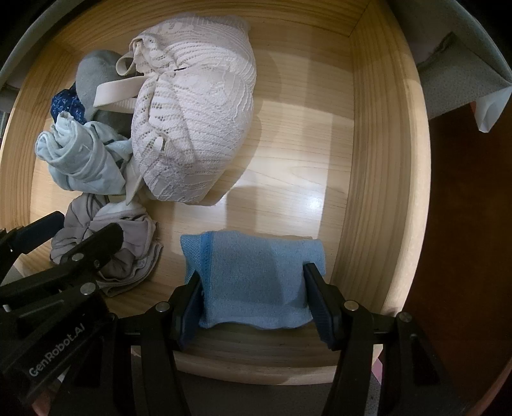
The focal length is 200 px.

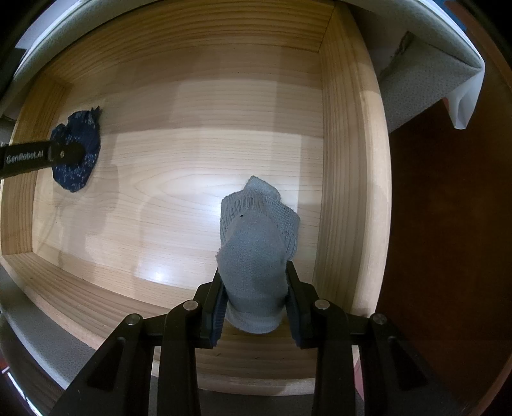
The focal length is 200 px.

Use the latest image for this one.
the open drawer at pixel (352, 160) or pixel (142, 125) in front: The open drawer at pixel (352, 160).
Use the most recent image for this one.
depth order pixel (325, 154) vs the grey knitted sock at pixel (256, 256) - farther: Pixel (325, 154).
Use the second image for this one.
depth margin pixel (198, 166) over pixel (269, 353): 37 mm.
